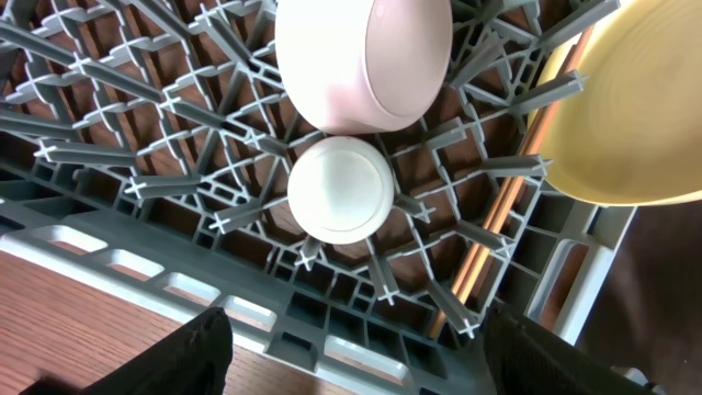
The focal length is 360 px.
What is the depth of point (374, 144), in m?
0.282
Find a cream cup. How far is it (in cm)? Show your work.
Pixel: (341, 189)
Endpoints: (303, 228), (379, 152)
Size in the image = √((379 - 303)² + (228 - 152)²) = 107 px
Physical size ≈ 5.8 cm
Distance = focal length · physical size / size in the image = 360 · 5.8 / 107 = 19.5 cm
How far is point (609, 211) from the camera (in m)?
0.221
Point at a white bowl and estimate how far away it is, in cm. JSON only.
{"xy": [368, 55], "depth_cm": 18.0}
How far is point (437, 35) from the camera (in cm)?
21.3
